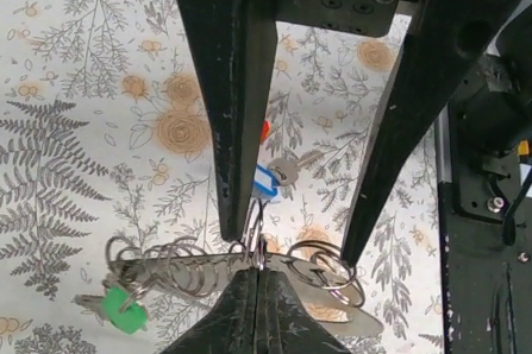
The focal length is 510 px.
### which way should the green tag seen at column 130, row 320 move sideways to be horizontally centered in the image? pick one please.
A. left
B. right
B.

### Is it true that advancing the gripper 3.6 centimeters would make its fingertips overshoot the green tag seen at column 130, row 320?
A. No
B. Yes
A.

